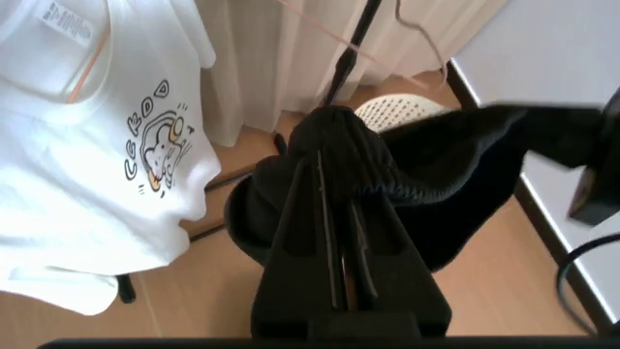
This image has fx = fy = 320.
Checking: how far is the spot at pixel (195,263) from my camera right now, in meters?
1.206 meters.
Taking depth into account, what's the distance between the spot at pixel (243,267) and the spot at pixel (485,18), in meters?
1.408 meters.
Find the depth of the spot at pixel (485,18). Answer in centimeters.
129.9 centimeters.
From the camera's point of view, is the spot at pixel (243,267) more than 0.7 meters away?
Yes.
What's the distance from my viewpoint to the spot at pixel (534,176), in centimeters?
138.3 centimeters.
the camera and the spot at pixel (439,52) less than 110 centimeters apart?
No.
